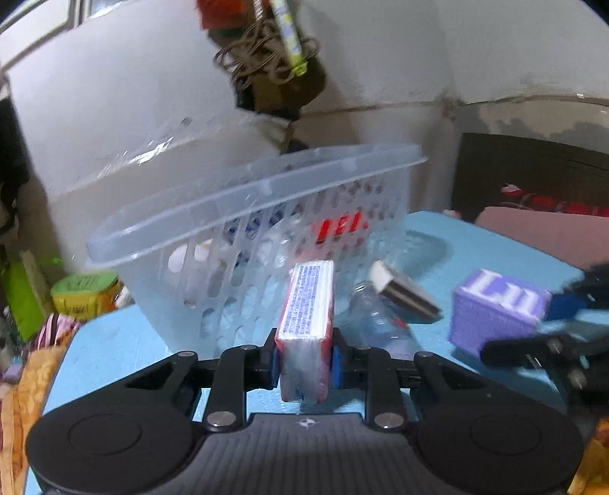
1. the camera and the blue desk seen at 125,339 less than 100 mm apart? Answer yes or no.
no
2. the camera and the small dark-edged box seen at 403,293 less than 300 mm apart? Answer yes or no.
yes
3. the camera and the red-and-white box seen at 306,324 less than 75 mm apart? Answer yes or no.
no
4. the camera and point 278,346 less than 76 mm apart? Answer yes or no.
no
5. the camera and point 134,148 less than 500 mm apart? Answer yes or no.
no
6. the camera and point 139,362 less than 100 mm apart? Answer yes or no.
no
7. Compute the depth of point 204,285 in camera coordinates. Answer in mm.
162
